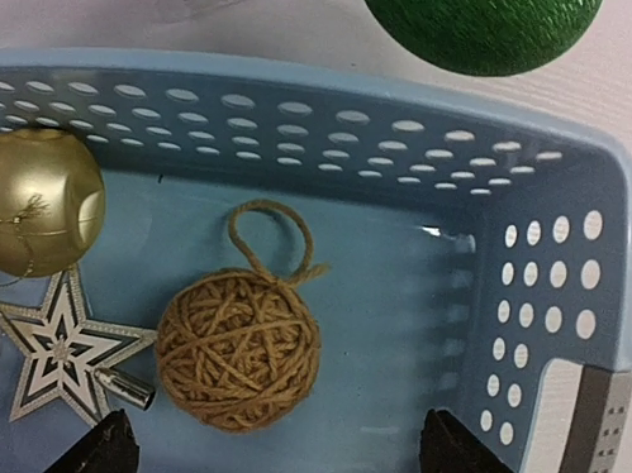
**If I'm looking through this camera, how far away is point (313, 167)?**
0.152 metres

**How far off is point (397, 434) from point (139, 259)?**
0.131 metres

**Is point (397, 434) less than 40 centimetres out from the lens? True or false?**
True

